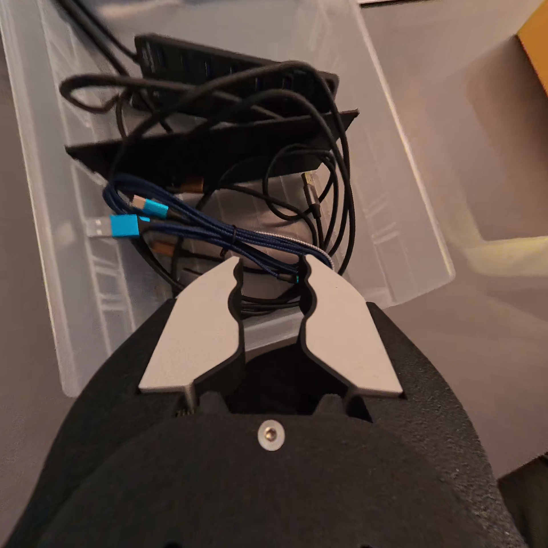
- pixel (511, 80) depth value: 307 millimeters
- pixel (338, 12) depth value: 168 millimeters
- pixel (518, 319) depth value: 257 millimeters
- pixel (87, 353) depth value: 115 millimeters
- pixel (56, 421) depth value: 186 millimeters
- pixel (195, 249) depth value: 218 millimeters
